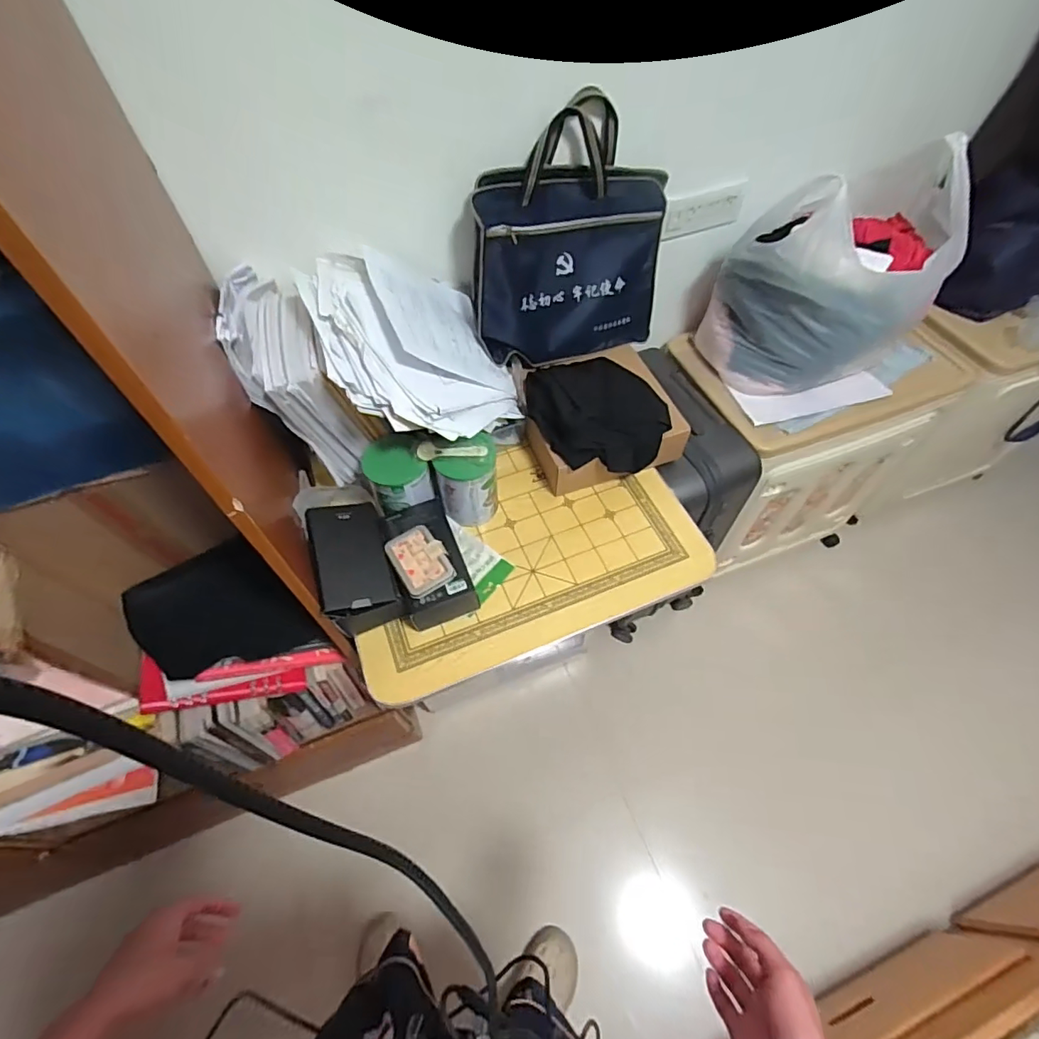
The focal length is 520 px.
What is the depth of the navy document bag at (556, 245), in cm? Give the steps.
Opposite edges: (583, 88), (583, 357)
Physical size ≈ 46.6 cm
Size in pixels = 357 - 88 = 269 px
Depth = focal length · physical size / size in pixels = 520 · 46.6 / 269 = 90.1 cm
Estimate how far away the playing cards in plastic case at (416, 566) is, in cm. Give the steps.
Opposite edges: (405, 531), (438, 589)
Physical size ≈ 10.0 cm
Size in pixels = √((438 - 405)² + (589 - 531)²) = 67 px
Depth = focal length · physical size / size in pixels = 520 · 10.0 / 67 = 77.6 cm
